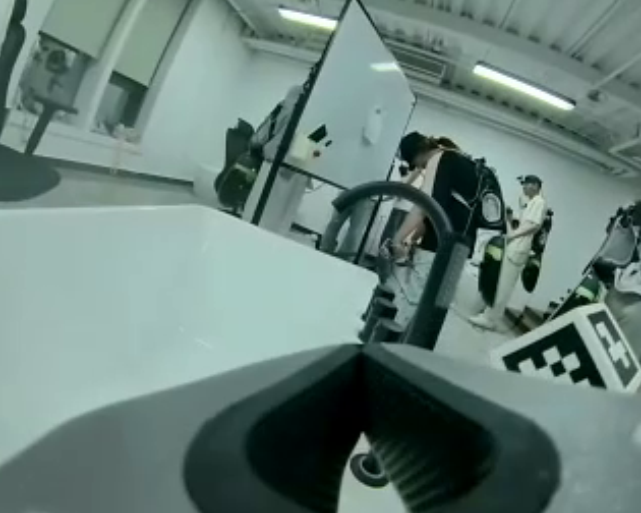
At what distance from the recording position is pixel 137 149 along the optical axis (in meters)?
3.24

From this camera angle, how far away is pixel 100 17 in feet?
6.96

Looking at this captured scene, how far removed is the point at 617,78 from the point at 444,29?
5.953ft

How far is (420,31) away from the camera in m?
2.67

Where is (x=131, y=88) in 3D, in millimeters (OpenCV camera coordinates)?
(-2264, -1830, 2965)

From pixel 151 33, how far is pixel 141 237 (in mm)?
3385

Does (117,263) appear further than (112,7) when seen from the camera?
No

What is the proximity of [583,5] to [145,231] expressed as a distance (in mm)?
3037

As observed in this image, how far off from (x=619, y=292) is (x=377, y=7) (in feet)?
9.91

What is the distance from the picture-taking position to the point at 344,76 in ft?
4.22

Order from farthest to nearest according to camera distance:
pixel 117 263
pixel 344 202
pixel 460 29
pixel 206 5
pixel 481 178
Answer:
pixel 206 5 > pixel 460 29 > pixel 481 178 > pixel 117 263 > pixel 344 202

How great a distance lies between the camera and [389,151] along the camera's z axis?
1.97 meters

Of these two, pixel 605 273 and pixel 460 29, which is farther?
pixel 460 29

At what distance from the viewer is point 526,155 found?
10.740 ft

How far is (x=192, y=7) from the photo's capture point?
283.8 cm

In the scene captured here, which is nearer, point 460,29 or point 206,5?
point 460,29

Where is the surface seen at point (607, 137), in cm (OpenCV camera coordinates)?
(364.4, -134.8, 272.7)

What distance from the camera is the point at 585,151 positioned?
285.5 cm

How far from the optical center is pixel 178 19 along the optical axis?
285.0 centimetres

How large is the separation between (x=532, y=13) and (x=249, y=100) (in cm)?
362.5

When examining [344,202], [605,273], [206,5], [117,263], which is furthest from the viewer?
[206,5]

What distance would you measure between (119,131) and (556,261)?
554.9 centimetres

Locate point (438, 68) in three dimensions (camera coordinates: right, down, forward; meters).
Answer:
(1.388, -2.202, 3.009)
